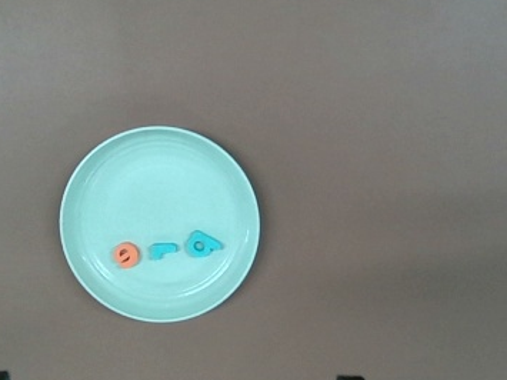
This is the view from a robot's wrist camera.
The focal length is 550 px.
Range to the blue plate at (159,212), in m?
0.565 m, roughly.
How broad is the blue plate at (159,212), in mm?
Maybe 199 mm.
